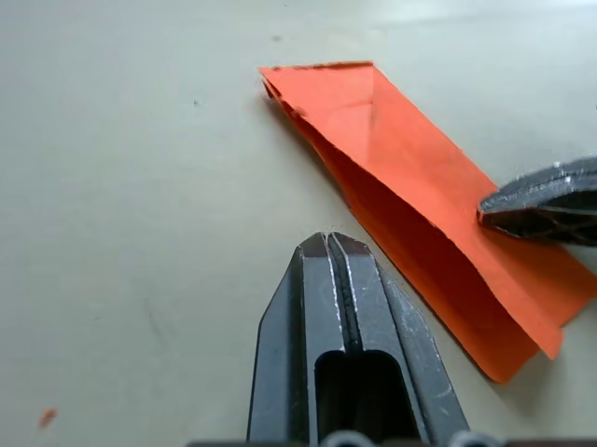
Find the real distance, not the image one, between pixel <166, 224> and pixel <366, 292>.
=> Around 7 cm.
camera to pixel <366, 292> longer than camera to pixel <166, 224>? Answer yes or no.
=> no
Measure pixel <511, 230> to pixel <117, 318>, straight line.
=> Looks like 13 cm.
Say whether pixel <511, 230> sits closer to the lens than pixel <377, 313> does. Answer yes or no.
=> no
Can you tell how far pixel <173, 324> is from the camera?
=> It's about 9 cm away.
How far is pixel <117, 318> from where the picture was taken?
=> It's 9 cm away.
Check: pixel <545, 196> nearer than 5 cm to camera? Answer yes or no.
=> no
